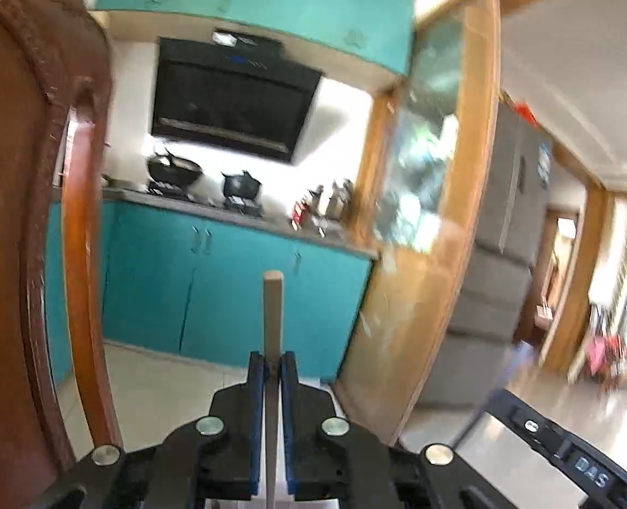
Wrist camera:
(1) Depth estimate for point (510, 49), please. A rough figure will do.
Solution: 1.7 meters
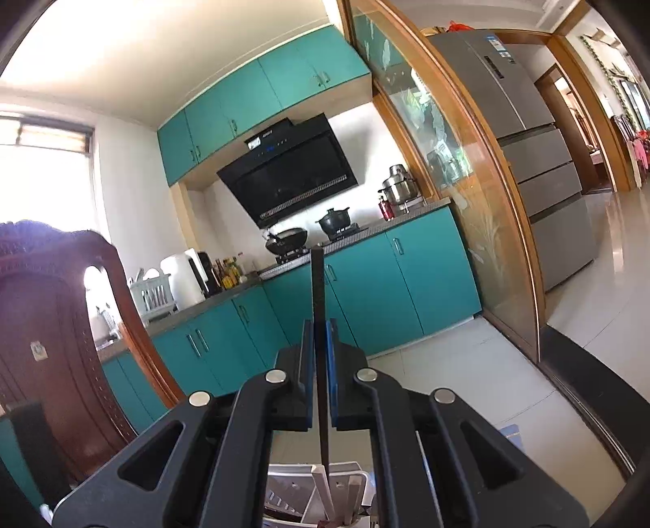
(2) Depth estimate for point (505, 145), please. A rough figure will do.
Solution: 1.0 meters
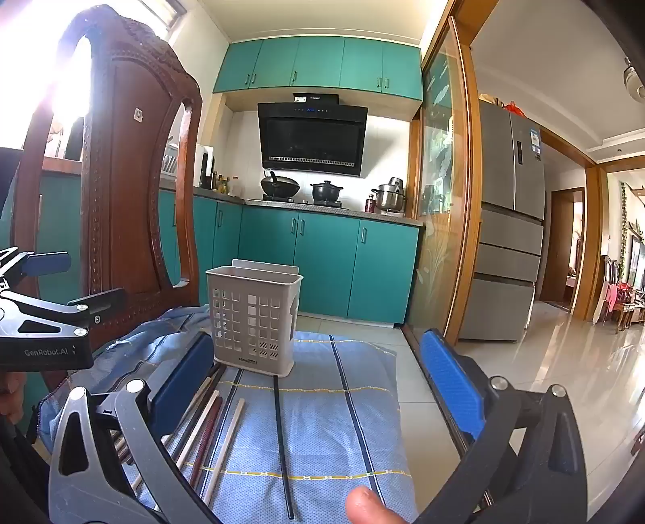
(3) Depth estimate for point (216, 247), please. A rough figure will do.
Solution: 1.4 meters
